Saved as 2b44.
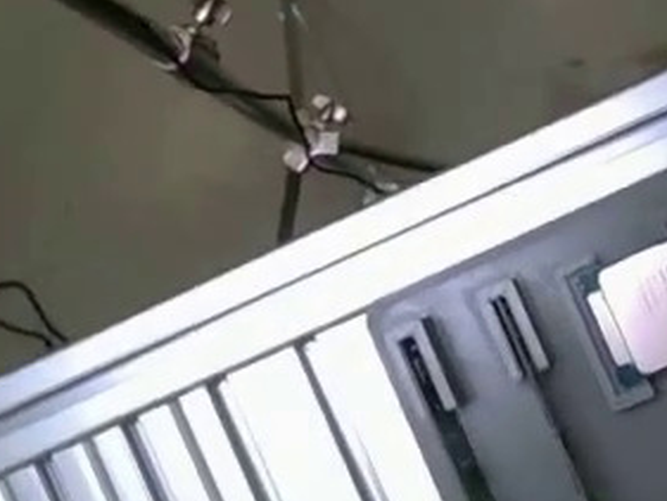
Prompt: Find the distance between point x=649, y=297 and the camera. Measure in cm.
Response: About 32.2 cm.

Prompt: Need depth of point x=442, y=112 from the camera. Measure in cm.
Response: About 122.6 cm.

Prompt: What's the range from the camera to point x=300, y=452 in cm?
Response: About 37.2 cm.

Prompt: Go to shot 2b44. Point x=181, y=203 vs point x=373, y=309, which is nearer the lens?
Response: Point x=373, y=309.

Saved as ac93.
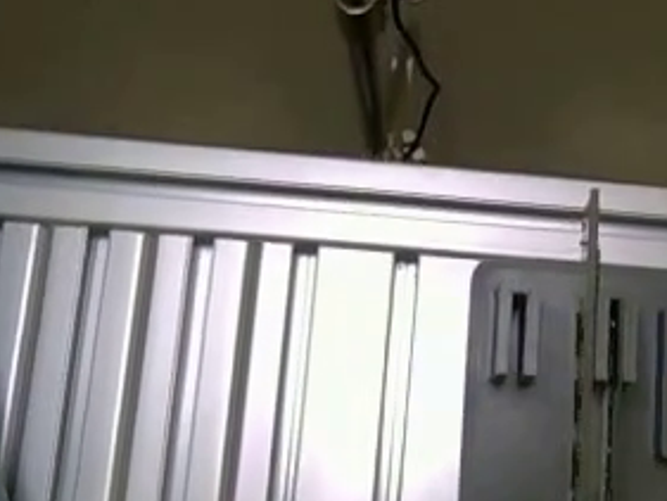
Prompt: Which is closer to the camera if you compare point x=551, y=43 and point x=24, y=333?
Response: Point x=24, y=333.

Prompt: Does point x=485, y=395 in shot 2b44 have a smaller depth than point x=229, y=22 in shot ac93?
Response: Yep.

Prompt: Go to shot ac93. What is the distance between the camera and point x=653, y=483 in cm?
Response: About 33.0 cm.

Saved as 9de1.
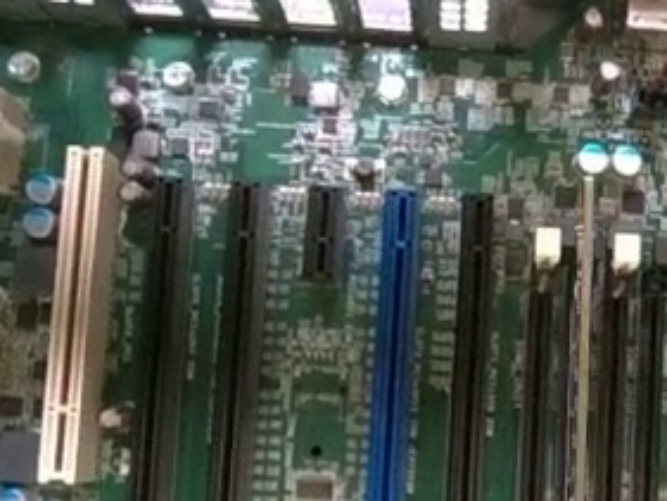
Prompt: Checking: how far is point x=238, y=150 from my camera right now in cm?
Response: About 26.6 cm.

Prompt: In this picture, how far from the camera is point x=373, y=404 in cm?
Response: About 23.9 cm.

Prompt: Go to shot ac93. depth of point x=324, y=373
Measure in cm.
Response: About 36.0 cm.

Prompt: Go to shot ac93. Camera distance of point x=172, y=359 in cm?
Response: About 36.6 cm.

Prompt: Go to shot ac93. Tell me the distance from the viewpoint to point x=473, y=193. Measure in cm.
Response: About 37.3 cm.

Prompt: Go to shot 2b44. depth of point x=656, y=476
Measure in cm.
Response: About 32.8 cm.

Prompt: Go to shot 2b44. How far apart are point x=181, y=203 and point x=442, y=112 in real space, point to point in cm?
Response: About 36.7 cm.

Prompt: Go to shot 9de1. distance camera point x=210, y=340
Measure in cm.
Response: About 25.8 cm.

